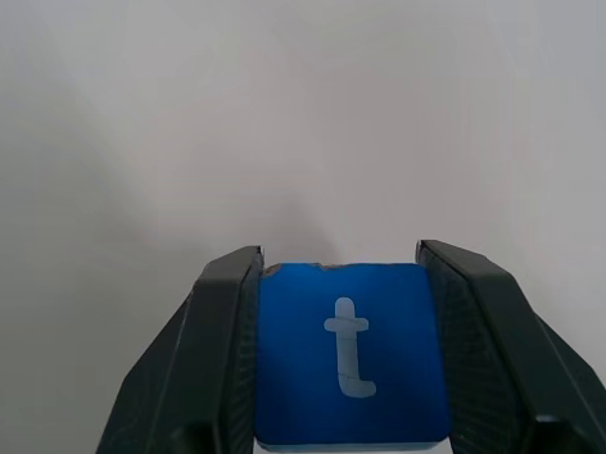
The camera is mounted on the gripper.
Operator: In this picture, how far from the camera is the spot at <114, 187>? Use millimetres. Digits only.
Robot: 148
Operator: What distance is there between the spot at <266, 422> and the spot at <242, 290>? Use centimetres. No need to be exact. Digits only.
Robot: 2
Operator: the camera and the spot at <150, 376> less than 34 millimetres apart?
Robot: No
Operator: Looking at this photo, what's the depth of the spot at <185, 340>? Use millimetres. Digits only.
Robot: 67
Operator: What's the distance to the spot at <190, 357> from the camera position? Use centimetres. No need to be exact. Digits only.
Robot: 6
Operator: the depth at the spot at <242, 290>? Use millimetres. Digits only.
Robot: 77
